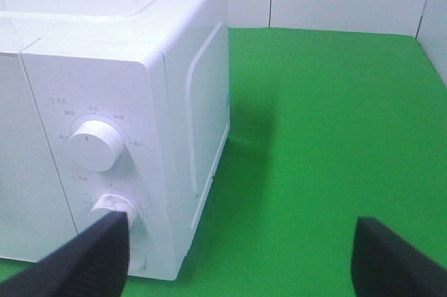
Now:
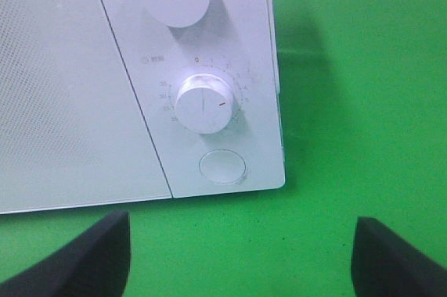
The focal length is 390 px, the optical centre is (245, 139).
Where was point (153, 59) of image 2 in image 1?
[79, 178]
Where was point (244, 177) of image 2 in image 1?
[144, 268]
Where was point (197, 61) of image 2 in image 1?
[111, 186]
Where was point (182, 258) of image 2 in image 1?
out of view
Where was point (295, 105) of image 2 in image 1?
[223, 198]
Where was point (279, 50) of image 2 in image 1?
[234, 137]
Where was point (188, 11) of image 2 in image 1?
[100, 163]
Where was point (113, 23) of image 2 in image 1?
[53, 153]
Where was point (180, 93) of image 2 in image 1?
[94, 207]
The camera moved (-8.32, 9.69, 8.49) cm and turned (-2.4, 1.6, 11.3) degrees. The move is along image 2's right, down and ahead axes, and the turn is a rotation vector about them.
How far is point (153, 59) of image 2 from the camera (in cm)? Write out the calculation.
Same point in image 1: (79, 178)
Lens distortion: small
Corrected for the turn = (79, 178) rotated by (2.4, -1.6, -11.3) degrees = (76, 195)
Shift in y = 195 - 59 = 136 px
Pixels from centre = 195 - 139 = 56 px
Depth = (focal length * move down - pixels from centre * move ahead) / shift = (390 * 9.69 - 56 * 8.49) / 136 = (3779.1 - 475.44) / 136 = 3303.66 / 136 = 24.3 cm
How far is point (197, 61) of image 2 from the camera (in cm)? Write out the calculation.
Same point in image 1: (111, 186)
Lens distortion: small
Corrected for the turn = (111, 186) rotated by (2.4, -1.6, -11.3) degrees = (110, 196)
Shift in y = 196 - 61 = 135 px
Pixels from centre = 196 - 139 = 57 px
Depth = (focal length * move down - pixels from centre * move ahead) / shift = (390 * 9.69 - 57 * 8.49) / 135 = (3779.1 - 483.93) / 135 = 3295.17 / 135 = 24.4 cm
